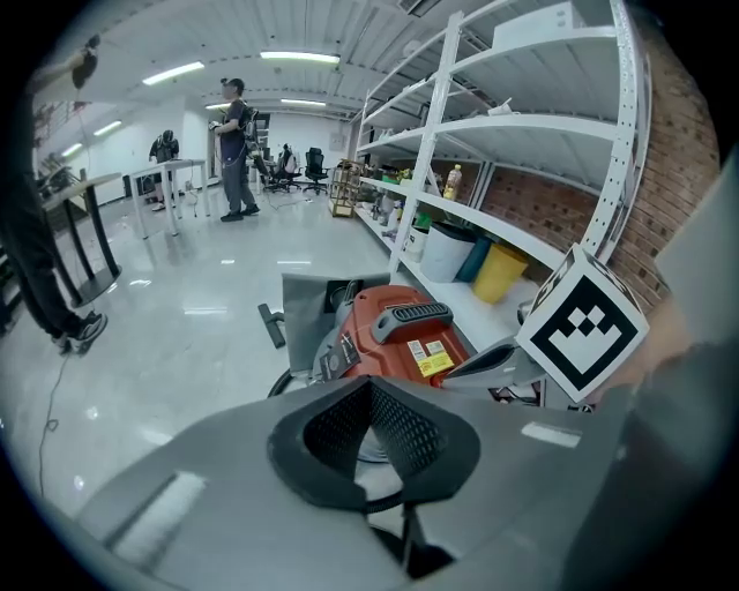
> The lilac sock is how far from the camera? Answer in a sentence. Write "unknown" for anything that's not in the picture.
unknown
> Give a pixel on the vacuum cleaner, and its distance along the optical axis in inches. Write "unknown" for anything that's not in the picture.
(400, 341), 9.4 inches
